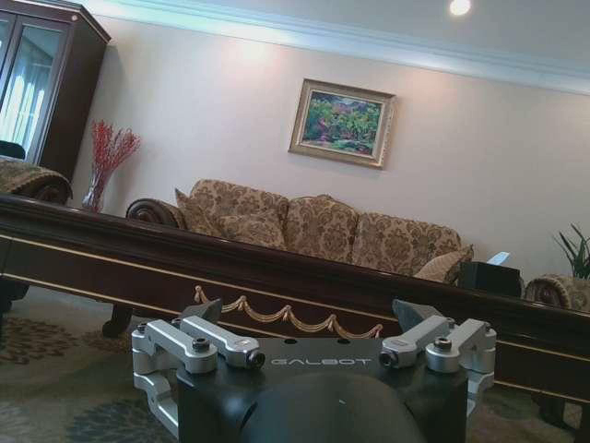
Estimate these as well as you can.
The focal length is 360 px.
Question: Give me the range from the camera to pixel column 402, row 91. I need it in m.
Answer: 3.062 meters

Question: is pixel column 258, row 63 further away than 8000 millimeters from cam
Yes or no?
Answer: no

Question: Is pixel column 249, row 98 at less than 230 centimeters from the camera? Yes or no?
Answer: no

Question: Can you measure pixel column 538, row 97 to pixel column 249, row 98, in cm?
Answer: 244.6 centimeters

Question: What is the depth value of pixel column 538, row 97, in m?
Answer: 3.005 meters

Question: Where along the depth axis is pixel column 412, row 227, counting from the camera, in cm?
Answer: 263.5 centimeters

